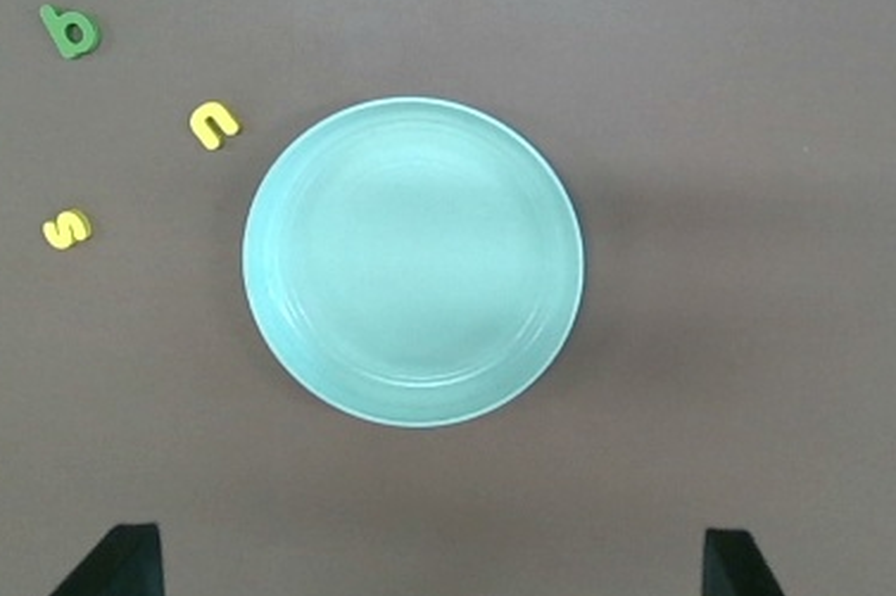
> Looking at the green plate at (414, 264), how wide is it (inches)? Format: JSON
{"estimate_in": 7.9}
